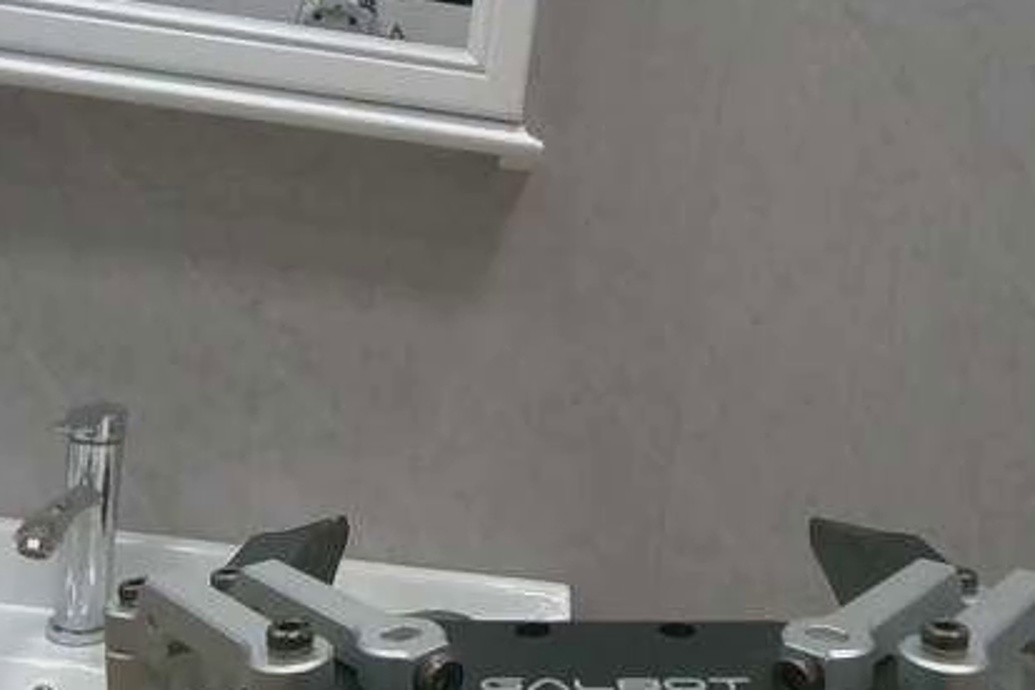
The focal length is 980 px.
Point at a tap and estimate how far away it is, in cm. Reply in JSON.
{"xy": [76, 528], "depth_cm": 76.0}
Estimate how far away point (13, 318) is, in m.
0.823
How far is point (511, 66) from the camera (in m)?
0.729
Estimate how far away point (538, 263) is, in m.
0.848
